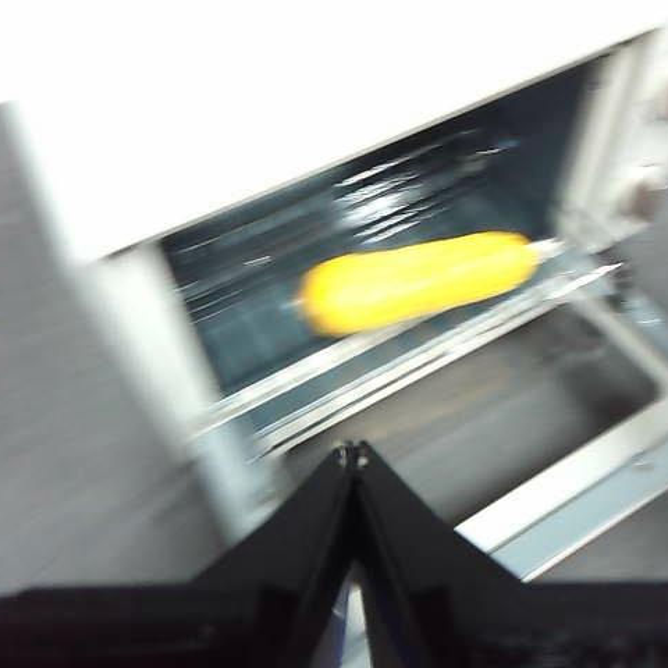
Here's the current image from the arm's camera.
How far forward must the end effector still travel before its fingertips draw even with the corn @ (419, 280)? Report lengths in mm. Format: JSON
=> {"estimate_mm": 233}
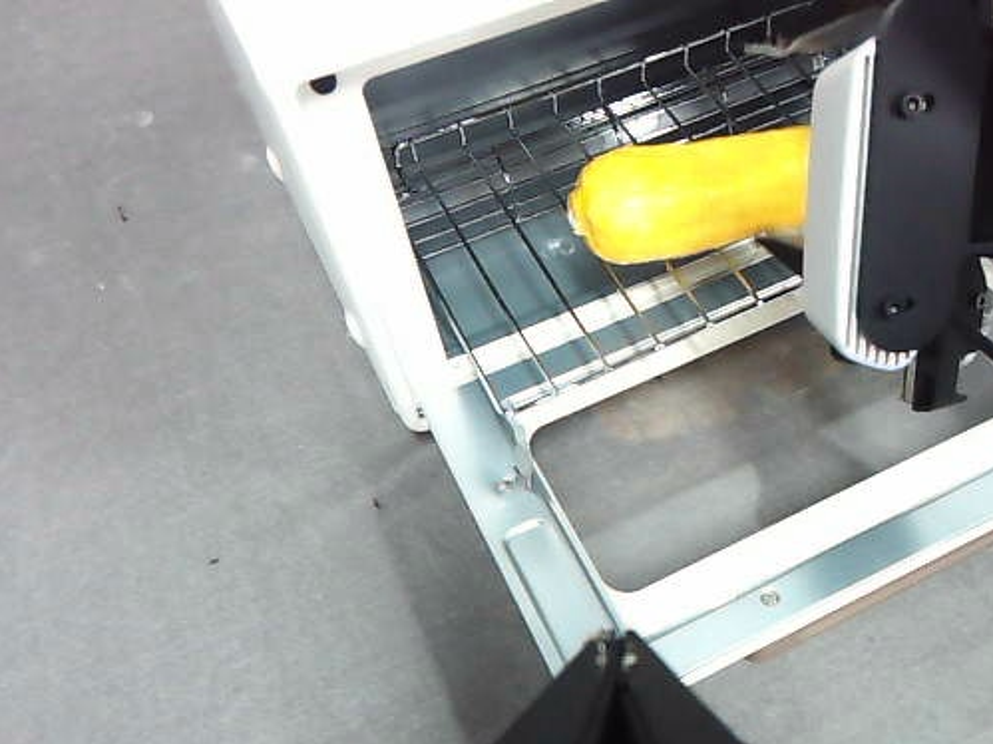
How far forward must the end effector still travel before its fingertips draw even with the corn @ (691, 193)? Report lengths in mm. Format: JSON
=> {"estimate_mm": 229}
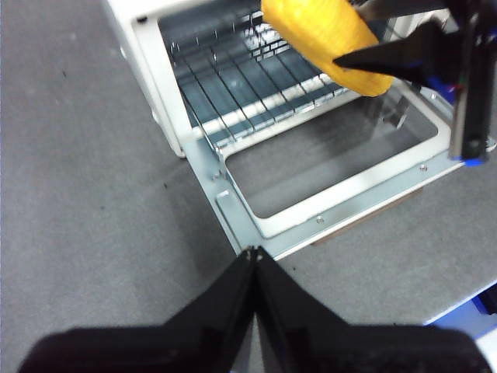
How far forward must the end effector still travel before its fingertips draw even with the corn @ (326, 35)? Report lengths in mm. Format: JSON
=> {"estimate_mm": 195}
